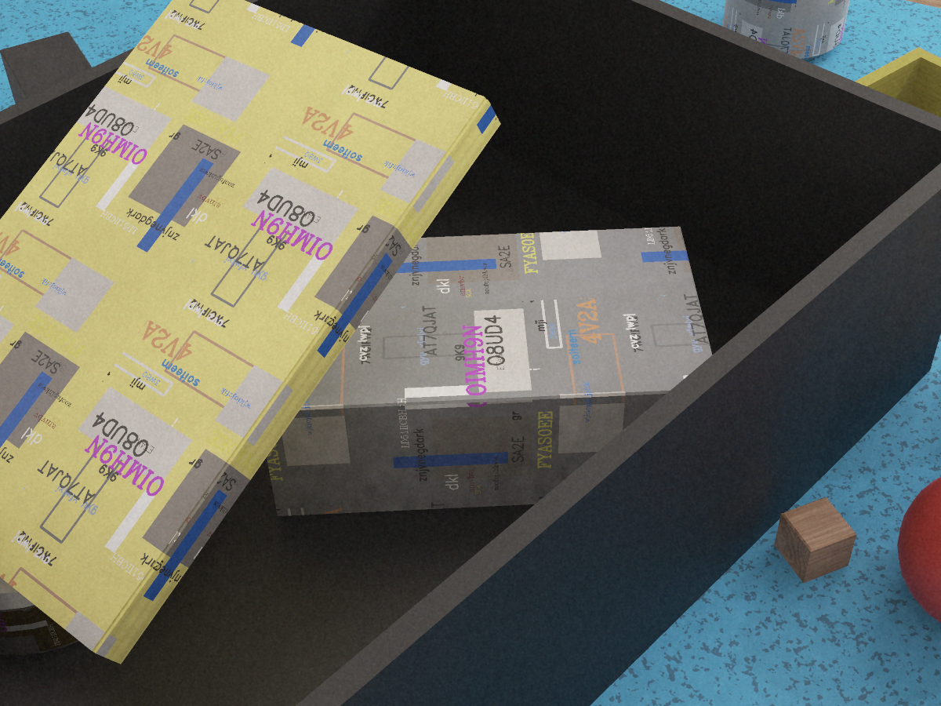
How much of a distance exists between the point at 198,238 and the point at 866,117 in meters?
0.264

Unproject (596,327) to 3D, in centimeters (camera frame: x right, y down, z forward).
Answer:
(4.8, -1.0, 52.1)

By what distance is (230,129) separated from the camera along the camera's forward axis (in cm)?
49.1

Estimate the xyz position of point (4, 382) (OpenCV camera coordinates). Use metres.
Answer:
(-0.163, 0.010, 0.473)

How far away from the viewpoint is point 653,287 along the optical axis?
53.8 centimetres

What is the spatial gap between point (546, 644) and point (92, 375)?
0.586 feet

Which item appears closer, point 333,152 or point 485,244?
point 333,152

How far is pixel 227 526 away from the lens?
53.2 centimetres

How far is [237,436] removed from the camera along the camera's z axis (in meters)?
0.432

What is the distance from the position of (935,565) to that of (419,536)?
0.189 meters

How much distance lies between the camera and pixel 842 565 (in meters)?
0.512

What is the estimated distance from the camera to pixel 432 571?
1.685 feet

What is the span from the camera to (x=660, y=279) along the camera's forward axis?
54.1 centimetres

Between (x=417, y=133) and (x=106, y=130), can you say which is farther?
(x=106, y=130)

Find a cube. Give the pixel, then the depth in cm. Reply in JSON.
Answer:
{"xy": [815, 540], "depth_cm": 49.9}

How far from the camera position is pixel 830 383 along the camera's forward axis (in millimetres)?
500

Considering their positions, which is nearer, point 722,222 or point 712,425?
point 712,425

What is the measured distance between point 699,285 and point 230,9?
249 mm
